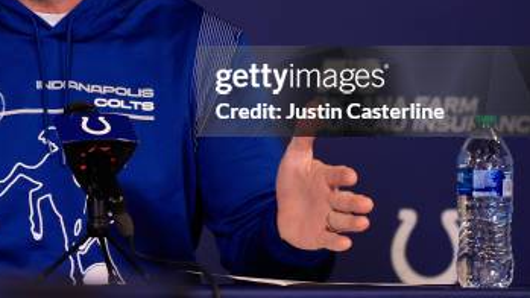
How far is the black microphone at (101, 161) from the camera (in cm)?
430.5
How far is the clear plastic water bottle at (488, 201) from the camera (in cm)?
670.3
